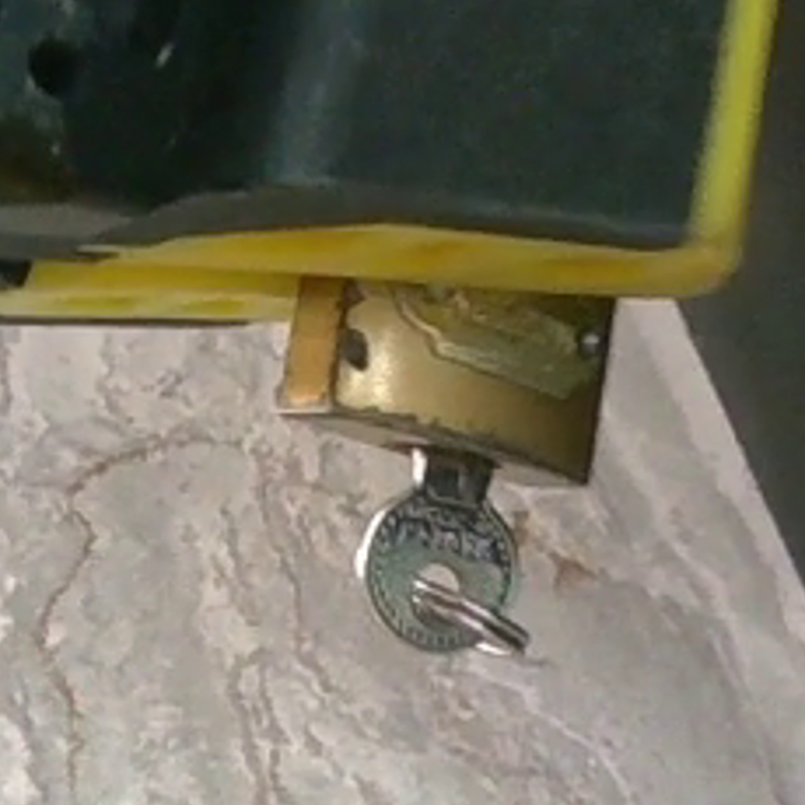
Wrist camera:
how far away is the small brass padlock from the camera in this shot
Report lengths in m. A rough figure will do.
0.11m.

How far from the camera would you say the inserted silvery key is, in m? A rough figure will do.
0.12m.

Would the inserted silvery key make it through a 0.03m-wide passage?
Yep.

